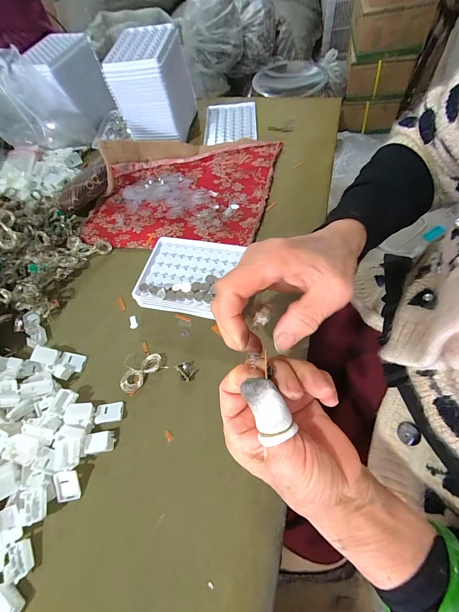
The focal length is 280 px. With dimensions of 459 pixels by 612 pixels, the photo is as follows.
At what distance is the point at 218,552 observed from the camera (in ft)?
0.769

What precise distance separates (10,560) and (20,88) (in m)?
0.628

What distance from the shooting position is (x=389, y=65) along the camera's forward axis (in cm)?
140.9

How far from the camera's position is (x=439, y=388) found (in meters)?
0.226

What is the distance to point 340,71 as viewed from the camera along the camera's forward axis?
146.1 centimetres

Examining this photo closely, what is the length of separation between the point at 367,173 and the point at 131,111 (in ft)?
1.307

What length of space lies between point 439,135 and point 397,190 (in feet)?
0.177

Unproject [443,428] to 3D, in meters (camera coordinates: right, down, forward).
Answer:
(0.171, 0.097, 0.226)

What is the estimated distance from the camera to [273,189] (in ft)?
1.412

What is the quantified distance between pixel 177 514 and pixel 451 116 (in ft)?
1.387

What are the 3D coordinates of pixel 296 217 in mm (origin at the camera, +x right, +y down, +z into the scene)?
(97, -127, 410)

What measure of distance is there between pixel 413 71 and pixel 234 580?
2.135 m

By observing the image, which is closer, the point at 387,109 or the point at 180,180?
the point at 180,180

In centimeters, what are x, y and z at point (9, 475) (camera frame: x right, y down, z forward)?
(-19.9, 15.3, 25.7)

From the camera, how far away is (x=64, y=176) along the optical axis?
1.654 ft

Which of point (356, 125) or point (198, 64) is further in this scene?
point (356, 125)

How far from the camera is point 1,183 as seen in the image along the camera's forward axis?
50.7 cm

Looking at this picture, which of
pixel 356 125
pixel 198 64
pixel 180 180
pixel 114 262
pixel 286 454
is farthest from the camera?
pixel 356 125

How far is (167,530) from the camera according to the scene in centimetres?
24.7

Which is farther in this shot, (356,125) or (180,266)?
(356,125)

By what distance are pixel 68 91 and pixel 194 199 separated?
331 millimetres

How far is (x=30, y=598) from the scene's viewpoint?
0.778ft

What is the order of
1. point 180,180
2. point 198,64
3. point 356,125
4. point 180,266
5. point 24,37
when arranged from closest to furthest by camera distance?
point 180,266 < point 180,180 < point 24,37 < point 198,64 < point 356,125
